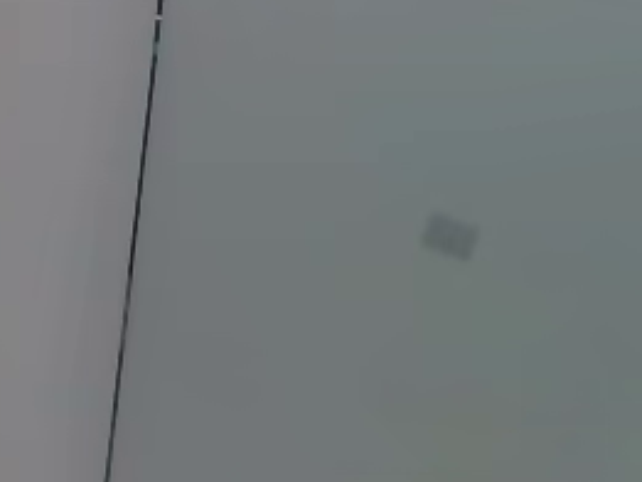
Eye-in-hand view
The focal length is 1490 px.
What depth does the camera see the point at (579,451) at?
about 843 mm
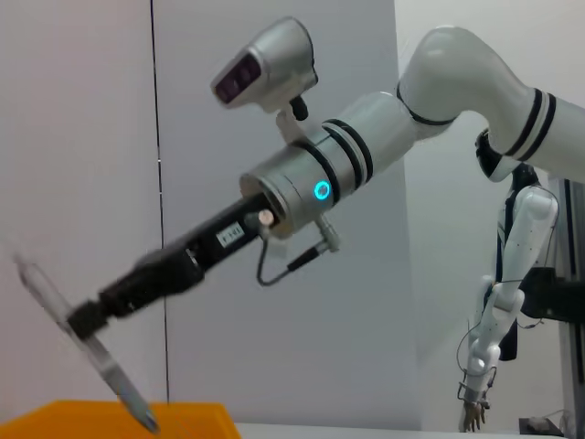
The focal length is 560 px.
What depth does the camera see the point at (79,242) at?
about 715 mm
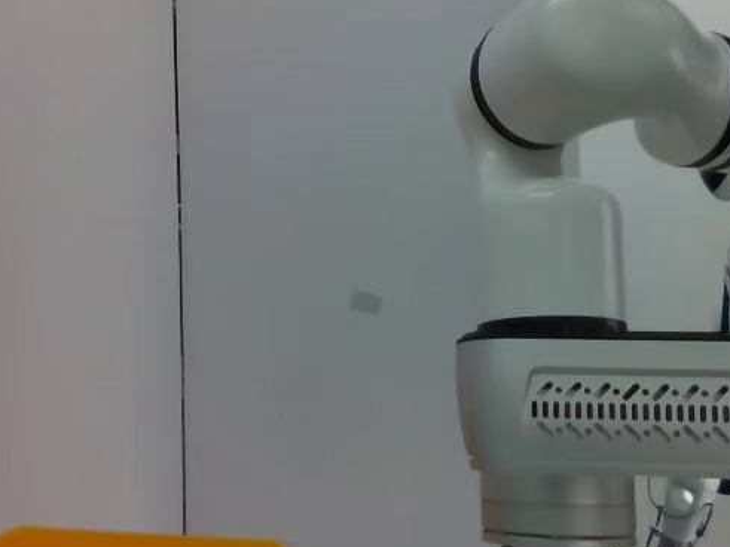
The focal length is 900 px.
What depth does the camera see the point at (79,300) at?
about 751 mm
